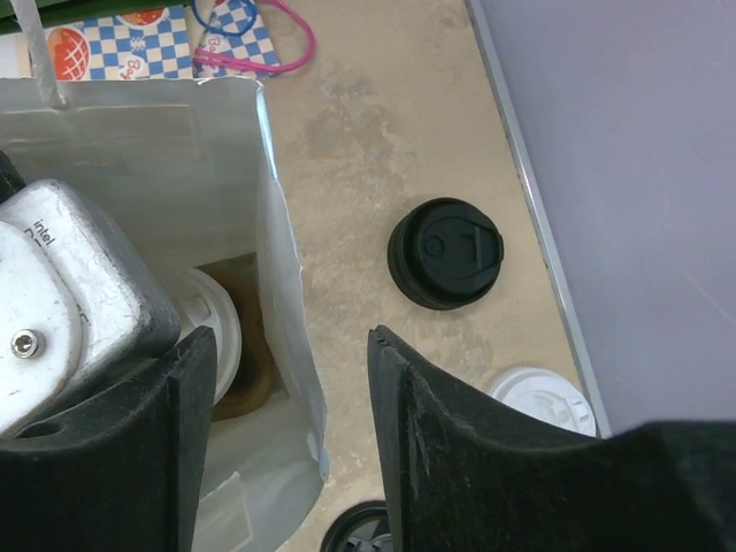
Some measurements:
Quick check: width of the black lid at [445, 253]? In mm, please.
90

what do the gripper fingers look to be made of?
They look like black plastic.

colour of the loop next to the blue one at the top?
pink

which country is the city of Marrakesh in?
Morocco

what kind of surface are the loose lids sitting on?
a worn, stained beige surface

